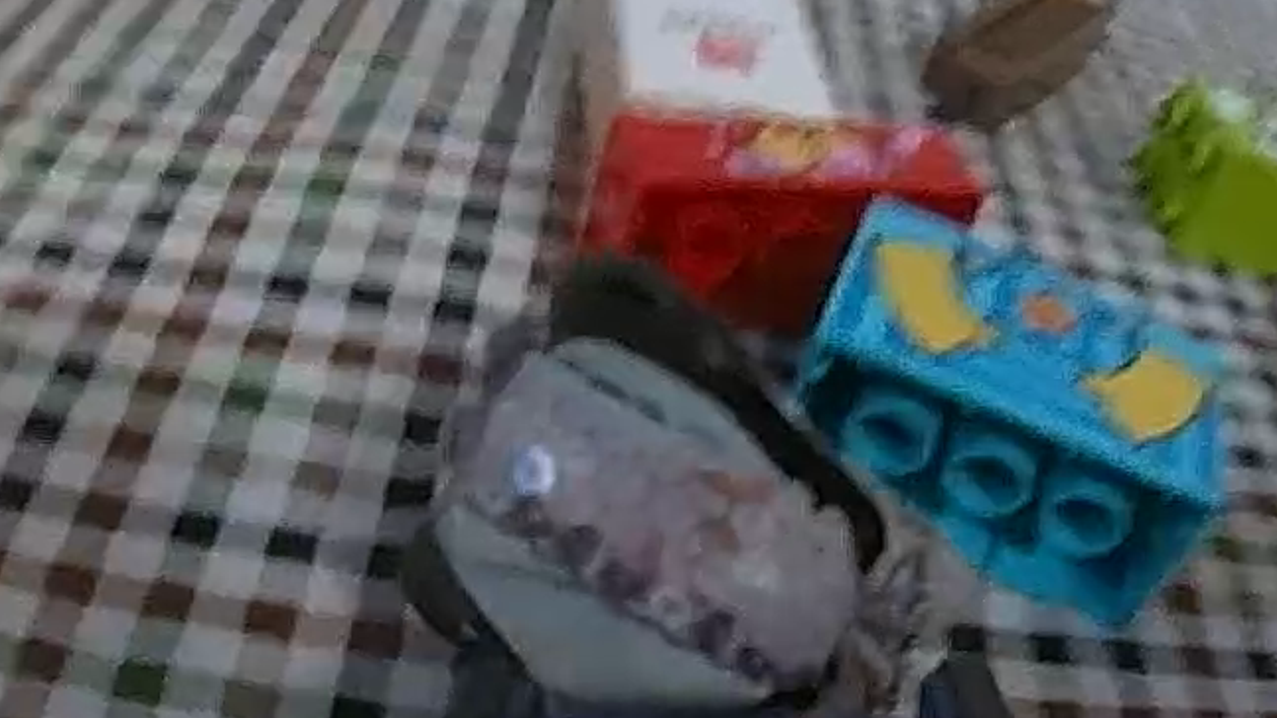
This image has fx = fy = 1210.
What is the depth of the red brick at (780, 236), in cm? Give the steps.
True size: about 3.5 cm
Opposite edges: (775, 336), (788, 115)
Apparent size = sqrt((788 - 775)^2 + (336 - 115)^2) = 221 px
Depth = focal length * true size / apparent size = 1210 * 3.5 / 221 = 19.2 cm
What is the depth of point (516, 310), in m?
0.191
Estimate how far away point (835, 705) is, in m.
0.117
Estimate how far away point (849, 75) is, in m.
0.276
